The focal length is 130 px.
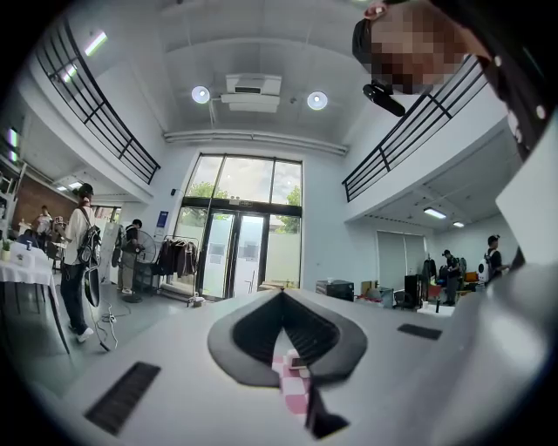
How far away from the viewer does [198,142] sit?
372.0 centimetres

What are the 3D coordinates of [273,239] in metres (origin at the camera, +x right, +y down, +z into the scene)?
(-0.153, 0.432, 3.365)

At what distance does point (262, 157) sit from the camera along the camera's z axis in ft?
13.352

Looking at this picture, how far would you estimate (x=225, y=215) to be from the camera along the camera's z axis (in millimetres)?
3412

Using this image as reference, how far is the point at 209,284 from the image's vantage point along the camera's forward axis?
291.5 cm

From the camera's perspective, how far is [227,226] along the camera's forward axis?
3340 mm

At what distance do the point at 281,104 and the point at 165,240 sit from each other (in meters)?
5.086

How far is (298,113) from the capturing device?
3533mm

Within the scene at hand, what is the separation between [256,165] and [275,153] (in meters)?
0.720

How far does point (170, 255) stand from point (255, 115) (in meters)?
4.874

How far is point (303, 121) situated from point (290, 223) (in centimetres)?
354.1

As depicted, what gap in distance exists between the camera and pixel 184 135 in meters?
3.314

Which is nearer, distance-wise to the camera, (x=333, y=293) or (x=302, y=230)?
(x=333, y=293)

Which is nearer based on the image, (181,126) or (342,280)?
(342,280)

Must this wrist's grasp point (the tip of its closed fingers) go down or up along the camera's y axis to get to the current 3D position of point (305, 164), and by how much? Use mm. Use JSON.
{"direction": "up", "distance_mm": 1927}

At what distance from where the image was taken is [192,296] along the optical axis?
251.7 cm

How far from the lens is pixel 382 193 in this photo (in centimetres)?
217.3

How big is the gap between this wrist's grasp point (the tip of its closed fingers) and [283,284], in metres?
3.183

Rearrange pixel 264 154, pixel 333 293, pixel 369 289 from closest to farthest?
pixel 333 293 < pixel 369 289 < pixel 264 154

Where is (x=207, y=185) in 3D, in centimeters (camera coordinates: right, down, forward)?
(-218.8, -113.8, 361.3)

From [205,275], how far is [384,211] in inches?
199.14

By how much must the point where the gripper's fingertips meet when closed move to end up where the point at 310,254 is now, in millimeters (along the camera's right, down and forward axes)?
(772, 726, 3035)

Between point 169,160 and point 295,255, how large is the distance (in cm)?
501.0

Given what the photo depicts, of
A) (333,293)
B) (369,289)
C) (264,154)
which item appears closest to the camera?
(333,293)

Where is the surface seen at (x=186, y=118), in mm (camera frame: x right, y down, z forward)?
(-3501, -3945, 3527)

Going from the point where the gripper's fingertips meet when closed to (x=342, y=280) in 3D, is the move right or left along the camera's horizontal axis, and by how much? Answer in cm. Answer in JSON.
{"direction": "right", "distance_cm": 125.5}

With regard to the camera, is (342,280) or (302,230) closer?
(342,280)
